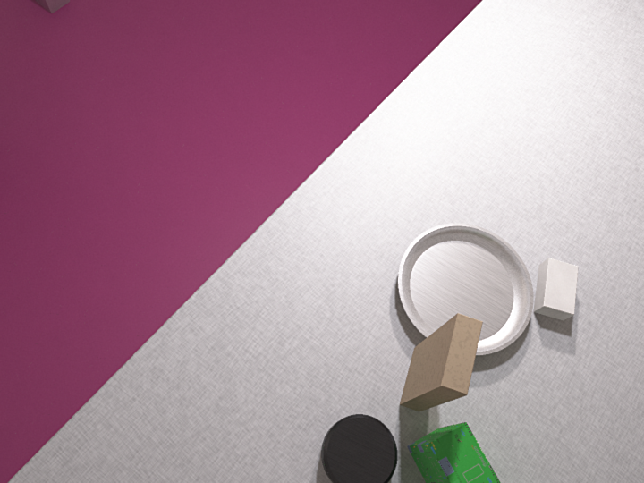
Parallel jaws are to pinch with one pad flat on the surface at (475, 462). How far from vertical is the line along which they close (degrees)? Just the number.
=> 0
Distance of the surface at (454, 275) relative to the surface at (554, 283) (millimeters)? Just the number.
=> 128
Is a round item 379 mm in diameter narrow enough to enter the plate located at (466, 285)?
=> no
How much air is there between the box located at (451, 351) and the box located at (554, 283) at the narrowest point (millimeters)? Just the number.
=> 154
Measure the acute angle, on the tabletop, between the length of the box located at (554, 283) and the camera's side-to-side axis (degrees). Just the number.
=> 75
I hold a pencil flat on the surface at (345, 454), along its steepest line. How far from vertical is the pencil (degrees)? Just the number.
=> 90
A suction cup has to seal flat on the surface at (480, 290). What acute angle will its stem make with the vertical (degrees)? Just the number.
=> 0
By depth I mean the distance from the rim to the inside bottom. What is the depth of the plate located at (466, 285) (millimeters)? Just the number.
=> 16
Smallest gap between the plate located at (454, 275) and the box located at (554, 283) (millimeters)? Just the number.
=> 10
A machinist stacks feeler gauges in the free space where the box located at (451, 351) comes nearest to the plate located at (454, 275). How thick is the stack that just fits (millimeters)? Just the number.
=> 7
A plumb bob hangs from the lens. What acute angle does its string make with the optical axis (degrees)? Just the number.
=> 23
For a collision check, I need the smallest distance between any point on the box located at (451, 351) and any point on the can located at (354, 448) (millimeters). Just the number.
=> 36
